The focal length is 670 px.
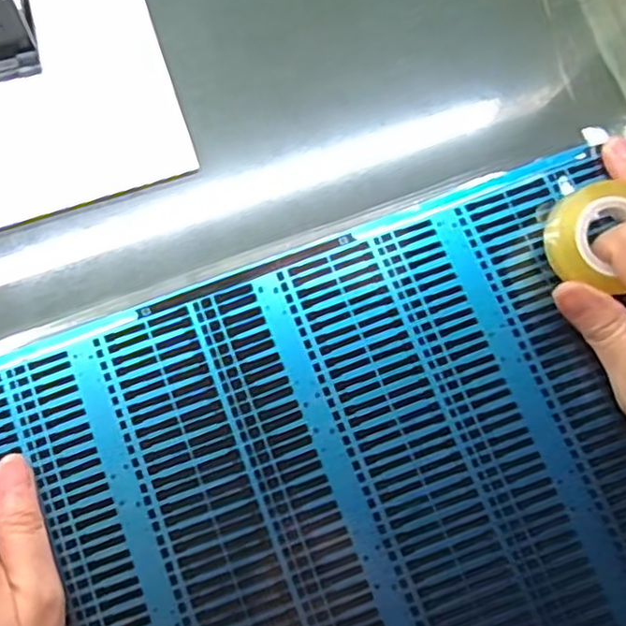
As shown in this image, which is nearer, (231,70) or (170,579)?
(170,579)

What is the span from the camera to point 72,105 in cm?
32.4

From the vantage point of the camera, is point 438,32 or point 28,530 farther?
point 438,32

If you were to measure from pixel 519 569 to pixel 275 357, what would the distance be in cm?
13.6

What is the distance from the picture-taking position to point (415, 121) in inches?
13.51

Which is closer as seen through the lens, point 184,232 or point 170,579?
point 170,579

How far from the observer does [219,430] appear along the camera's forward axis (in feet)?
0.982

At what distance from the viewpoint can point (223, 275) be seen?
0.314 meters

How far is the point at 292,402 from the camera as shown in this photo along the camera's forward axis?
0.306m

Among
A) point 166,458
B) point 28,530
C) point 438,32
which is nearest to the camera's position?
point 28,530

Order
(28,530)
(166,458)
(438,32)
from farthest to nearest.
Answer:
(438,32), (166,458), (28,530)

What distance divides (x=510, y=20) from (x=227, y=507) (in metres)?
0.286

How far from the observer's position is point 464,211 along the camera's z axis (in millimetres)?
334

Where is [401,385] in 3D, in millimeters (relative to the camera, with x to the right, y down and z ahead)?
(38, 32, 315)

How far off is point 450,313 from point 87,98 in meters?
0.209

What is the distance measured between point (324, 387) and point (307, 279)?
0.051 m

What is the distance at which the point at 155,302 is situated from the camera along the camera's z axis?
30.7cm

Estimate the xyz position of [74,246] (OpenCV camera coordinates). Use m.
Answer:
(-0.117, -0.032, 0.310)

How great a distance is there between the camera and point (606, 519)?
12.38 inches

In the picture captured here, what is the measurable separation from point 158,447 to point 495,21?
0.912 feet

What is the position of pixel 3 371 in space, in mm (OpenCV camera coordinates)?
(-144, 27, 292)

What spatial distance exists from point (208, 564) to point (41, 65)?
0.845 ft

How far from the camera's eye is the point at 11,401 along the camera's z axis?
0.952 feet
